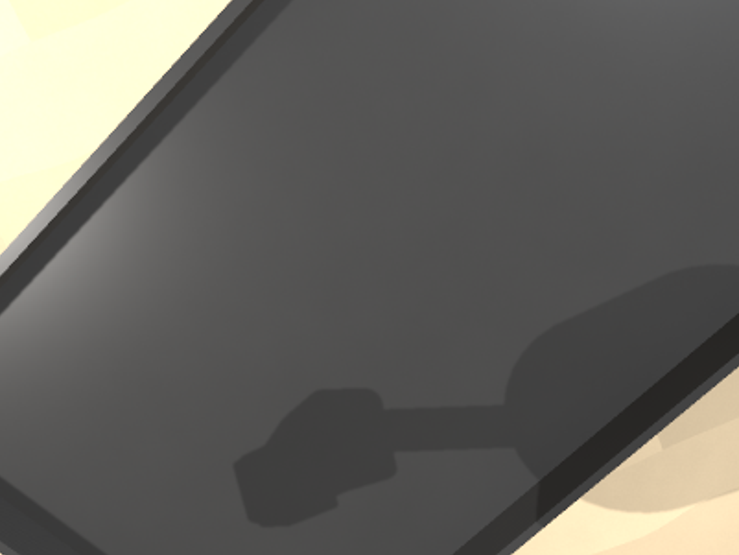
[request] Give me the direct distance from the tray at (404, 271) to the spot at pixel (192, 441). Round it. Tell me briefly.
[reply] 3 in
[request] How far is the tray at (404, 271) from me, looking through this camera? Round it. Tell me briefly.
[reply] Somewhere near 7 in.
[request] For this image, determine the depth of the spot at pixel (476, 412). Round it. Tell me briefly.
[reply] Depth: 8 in.
[request] What's the camera depth reading for the spot at pixel (481, 172)? Round it. Answer in a sentence.
[reply] It's about 7 in away.
[request] Give me the depth of the spot at pixel (559, 318). Round it. Answer in a sentence.
[reply] I'd estimate 7 in.
[request] Straight-line distance, the spot at pixel (362, 238) to the spot at pixel (389, 509)? Round it. Tell me briefly.
[reply] Estimated: 3 in.
[request] What's the straight distance from the spot at pixel (476, 412) over to the spot at pixel (481, 172)? Round it. Answer in a sentence.
[reply] It comes to 3 in.
